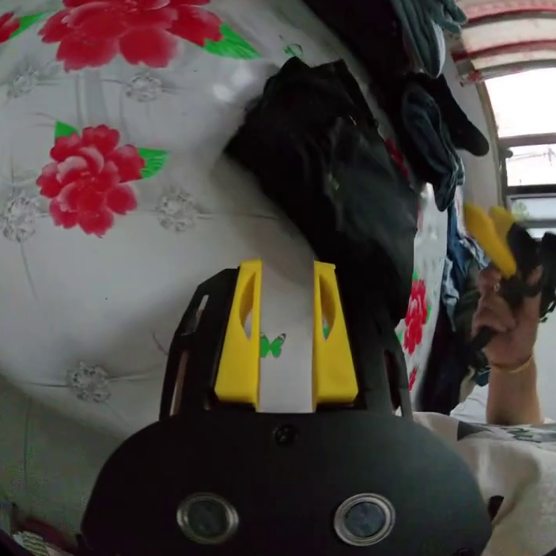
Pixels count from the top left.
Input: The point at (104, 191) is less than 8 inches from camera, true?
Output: Yes
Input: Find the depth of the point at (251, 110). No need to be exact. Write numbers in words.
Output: Seven inches
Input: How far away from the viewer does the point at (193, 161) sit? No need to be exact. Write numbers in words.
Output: Six inches
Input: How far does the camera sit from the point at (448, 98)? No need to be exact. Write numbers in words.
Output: Twelve inches
